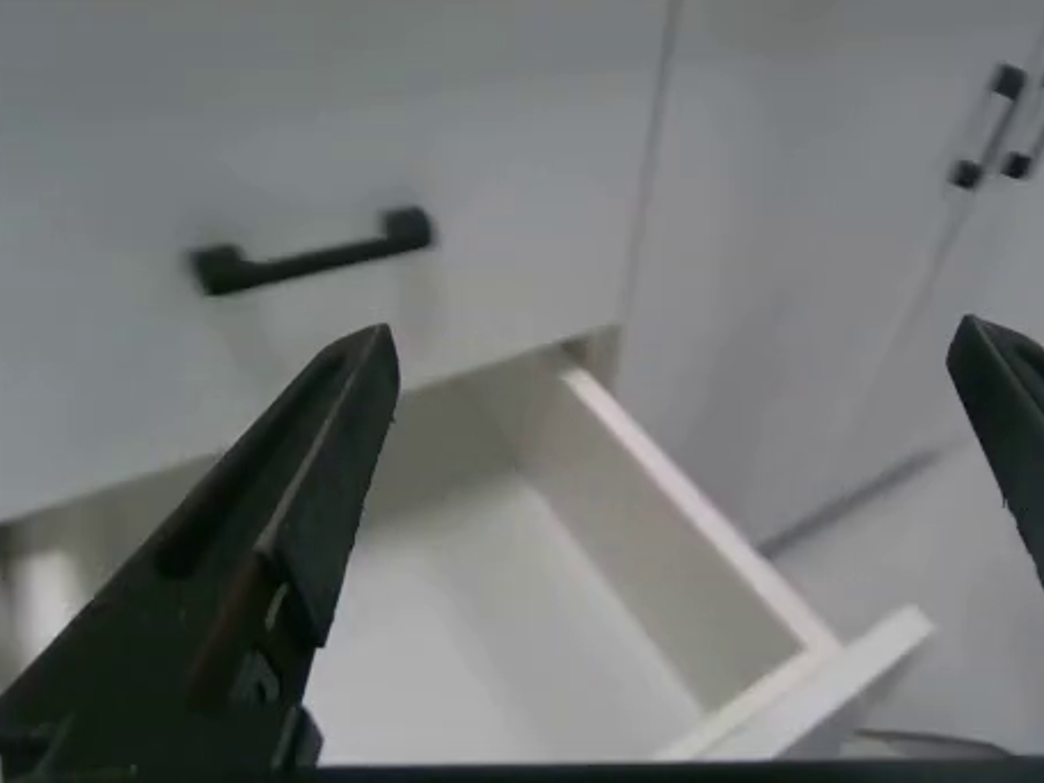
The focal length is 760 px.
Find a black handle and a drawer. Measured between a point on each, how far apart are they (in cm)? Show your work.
Black handle: pixel (225, 269), depth ~ 31.2 cm
Drawer: pixel (145, 120), depth ~ 27.6 cm
Offset across the image ~ 5.0 cm
Depth offset = 31.2 - 27.6 = 3.6 cm
Straight-line distance = sqrt(offset across the image**2 + depth offset**2) = sqrt(5.0**2 + 3.6**2) = 6.2 cm
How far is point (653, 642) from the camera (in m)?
0.502
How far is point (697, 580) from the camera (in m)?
0.440
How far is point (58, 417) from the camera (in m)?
0.326
